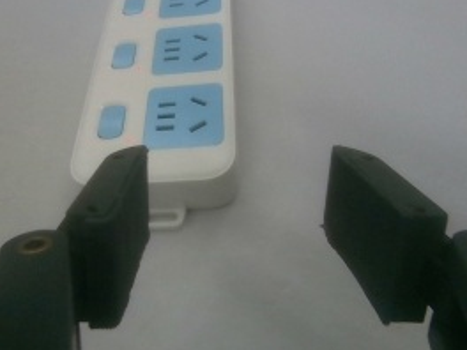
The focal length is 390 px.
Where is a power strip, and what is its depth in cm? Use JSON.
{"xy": [160, 98], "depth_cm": 17.6}
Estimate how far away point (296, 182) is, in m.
0.177
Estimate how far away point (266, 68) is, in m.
0.218
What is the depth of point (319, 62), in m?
0.215
